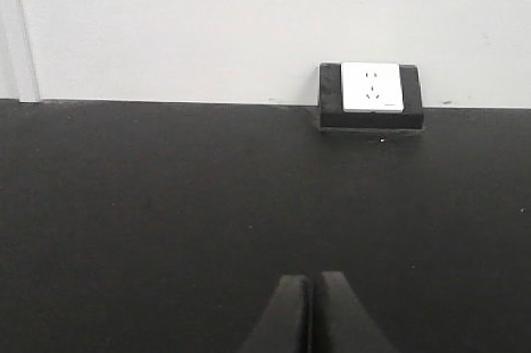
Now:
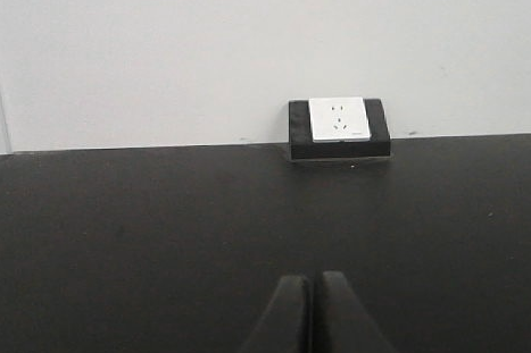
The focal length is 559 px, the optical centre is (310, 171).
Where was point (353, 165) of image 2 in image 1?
[382, 138]
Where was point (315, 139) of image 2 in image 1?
[346, 108]
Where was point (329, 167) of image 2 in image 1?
[358, 139]
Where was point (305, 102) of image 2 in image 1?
[337, 66]
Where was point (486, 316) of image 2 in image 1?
[507, 334]
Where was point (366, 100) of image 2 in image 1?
[402, 67]
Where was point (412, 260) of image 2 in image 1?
[436, 261]
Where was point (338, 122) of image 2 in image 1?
[371, 90]
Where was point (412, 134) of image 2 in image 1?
[446, 104]
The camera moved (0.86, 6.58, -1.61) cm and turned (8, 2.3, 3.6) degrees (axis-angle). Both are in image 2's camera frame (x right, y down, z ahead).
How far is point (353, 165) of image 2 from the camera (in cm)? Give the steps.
Match in image 1: (382, 138)
Lens distortion: small
Without the rotation = (382, 138) rotated by (-8, -2.3, -3.6) degrees = (360, 212)
Disparity in y = 212 − 165 = 47 px
Pixels from centre = 212 − 171 = 41 px
Depth = (focal length × move down − pixels from centre × move ahead) ÷ disparity = (559 × 6.58 − 41 × (-1.61)) ÷ 47 = (3678.22 − (-66.01)) ÷ 47 = 3744.23 ÷ 47 = 79.7 cm
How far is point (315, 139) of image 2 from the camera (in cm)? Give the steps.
Match in image 1: (346, 108)
Lens distortion: small
Without the rotation = (346, 108) rotated by (-8, -2.3, -3.6) degrees = (322, 185)
Disparity in y = 185 − 139 = 46 px
Pixels from centre = 185 − 171 = 14 px
Depth = (focal length × move down − pixels from centre × move ahead) ÷ disparity = (559 × 6.58 − 14 × (-1.61)) ÷ 46 = (3678.22 − (-22.54)) ÷ 46 = 3700.76 ÷ 46 = 80.5 cm
